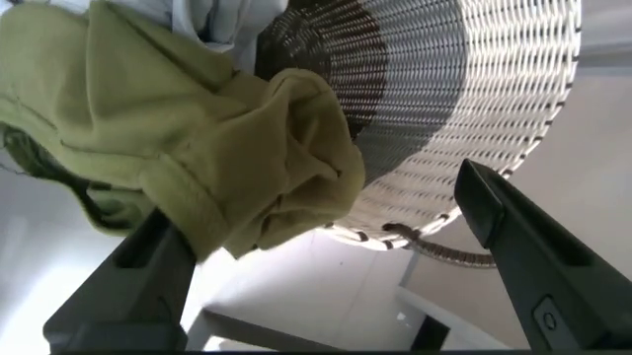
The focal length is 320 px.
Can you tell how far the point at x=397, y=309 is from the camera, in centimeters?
102.1 centimeters
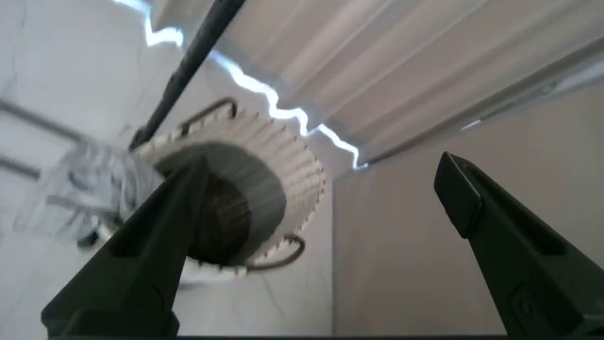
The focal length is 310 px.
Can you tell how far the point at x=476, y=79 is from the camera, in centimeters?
121.7 centimeters
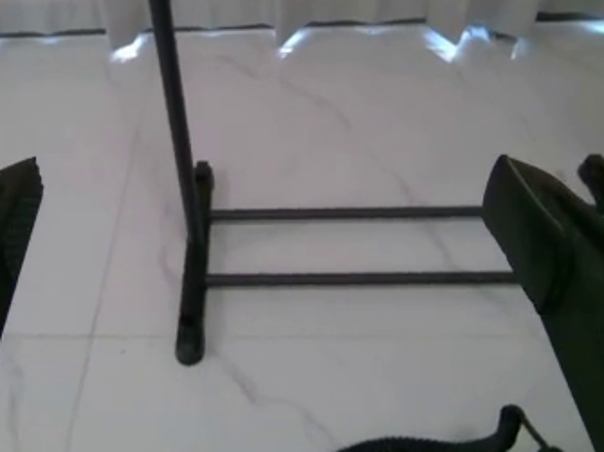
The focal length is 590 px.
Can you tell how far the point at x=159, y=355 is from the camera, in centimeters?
84.0 centimeters
